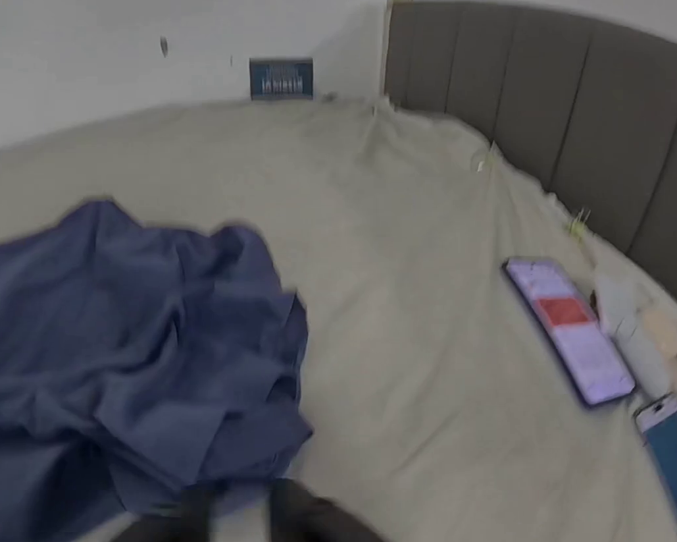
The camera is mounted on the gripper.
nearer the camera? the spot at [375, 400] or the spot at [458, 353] the spot at [375, 400]
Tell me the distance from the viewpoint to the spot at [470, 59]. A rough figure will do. approximately 623 millimeters
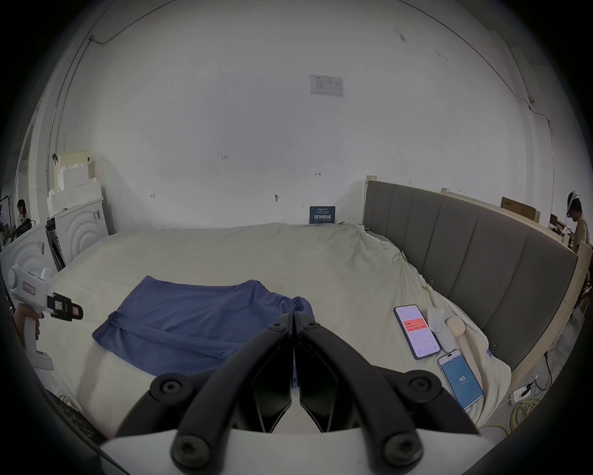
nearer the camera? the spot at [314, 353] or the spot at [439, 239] the spot at [314, 353]
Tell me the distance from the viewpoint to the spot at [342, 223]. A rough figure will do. approximately 1167 millimeters
